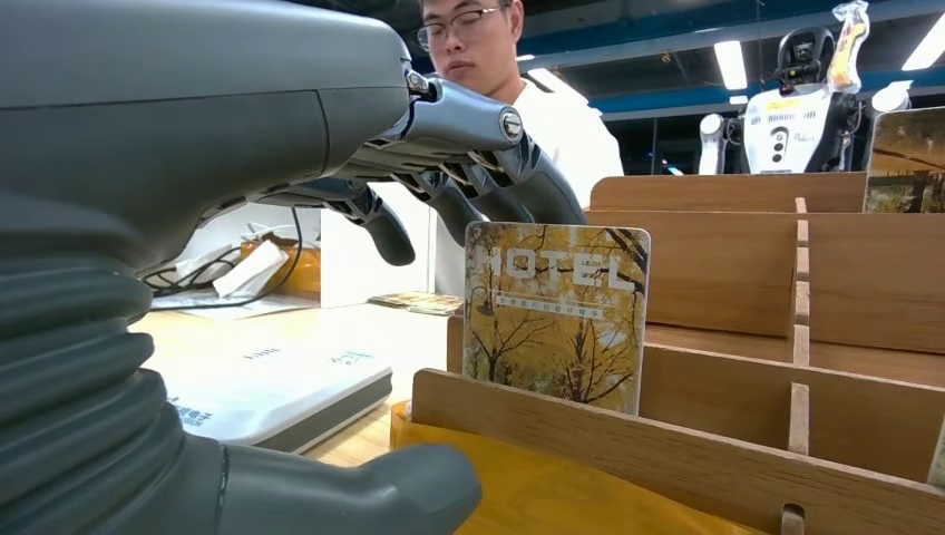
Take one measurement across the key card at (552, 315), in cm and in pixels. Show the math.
Actual size: about 4.9 cm
Edge pixels: (463, 309), (645, 322)
Size in the image = sqrt((645 - 463)^2 + (322 - 309)^2) = 182 px
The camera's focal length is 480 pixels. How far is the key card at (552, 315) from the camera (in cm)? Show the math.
Depth = focal length * actual size / size in the image = 480 * 4.9 / 182 = 12.9 cm
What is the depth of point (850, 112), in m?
1.713
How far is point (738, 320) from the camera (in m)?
0.194
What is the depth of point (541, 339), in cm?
12.6
